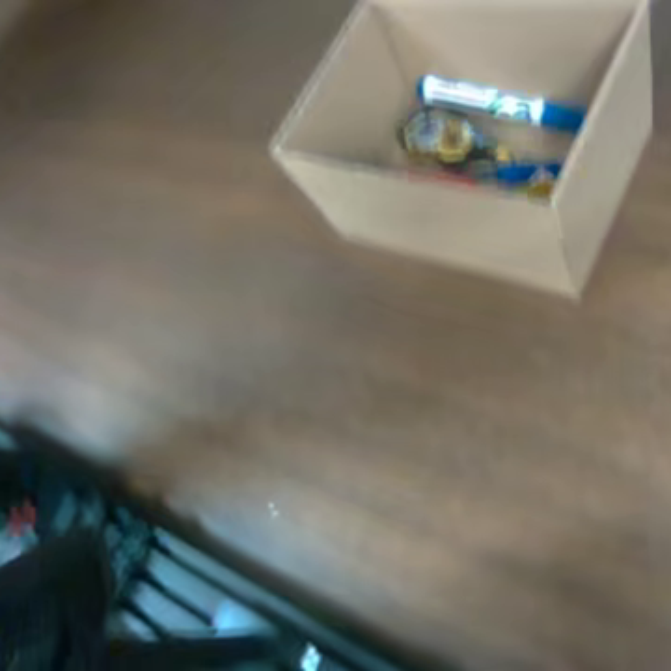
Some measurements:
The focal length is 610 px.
what's the forward distance to the blue pen near [465, 95] from the fingertips along the gripper's axis
Tell me briefly.

Something like 400 millimetres.

Tell me how to nudge the arm so it's aiming right at the box near [560, 49]. Answer in a sentence.

Move 96 millimetres right and 77 millimetres up.

Along the viewing direction, how far away is the box near [560, 49]? Answer in a sentence.

The box near [560, 49] sits about 377 millimetres away.

With respect to the gripper, is the blue pen near [465, 95] located on the left or on the right? Tell me briefly.

From what I can see, right.

